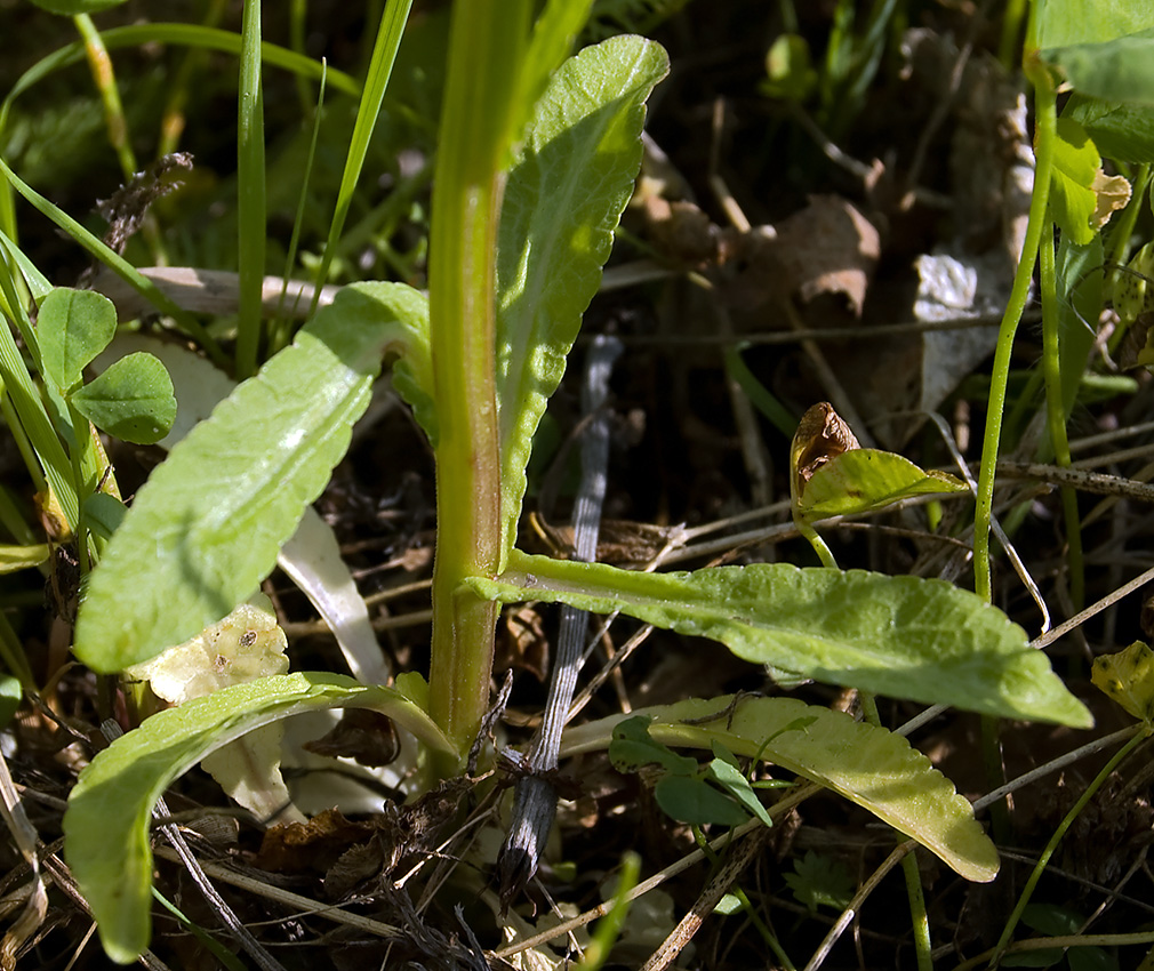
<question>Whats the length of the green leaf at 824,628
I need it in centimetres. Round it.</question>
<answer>6 centimetres.</answer>
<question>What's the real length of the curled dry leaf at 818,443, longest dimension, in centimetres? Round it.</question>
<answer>1 centimetre.</answer>
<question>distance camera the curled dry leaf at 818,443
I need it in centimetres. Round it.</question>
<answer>18 centimetres.</answer>
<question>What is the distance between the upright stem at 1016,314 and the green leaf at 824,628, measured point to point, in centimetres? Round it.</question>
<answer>4 centimetres.</answer>
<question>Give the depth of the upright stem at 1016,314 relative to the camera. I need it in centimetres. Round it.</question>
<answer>17 centimetres.</answer>
